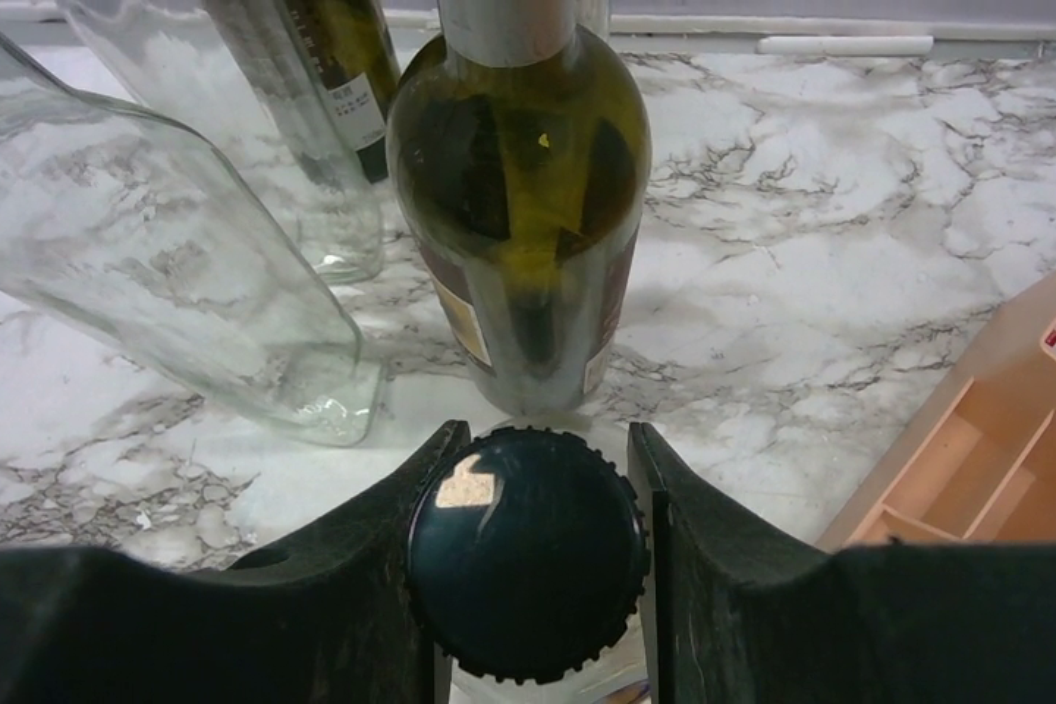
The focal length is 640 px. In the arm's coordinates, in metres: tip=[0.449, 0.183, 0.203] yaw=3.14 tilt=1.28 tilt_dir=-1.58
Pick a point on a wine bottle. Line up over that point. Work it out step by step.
Wine bottle: at (364, 79)
Going straight down, the gripper lands at: (563, 538)
Offset right in the image ≈ -0.098 m
Offset up in the image ≈ 0.209 m
Image right, in the arm's axes = (cos(yaw), sin(yaw)) = (cos(3.14), sin(3.14)) = (-1.000, 0.002)
Image up, in the arm's axes = (-sin(yaw), cos(yaw)) = (-0.002, -1.000)
Move = offset right × image right + offset up × image up = -0.098 × (-1.000, 0.002) + 0.209 × (-0.002, -1.000) = (0.098, -0.209) m
Target = tip + move = (0.449, 0.183) + (0.098, -0.209) = (0.547, -0.026) m
Distance to move = √(0.098² + (-0.209)²) = 0.231 m
Lined up to begin with (within 0.02 m)? 0.231 ≥ 0.02, so no
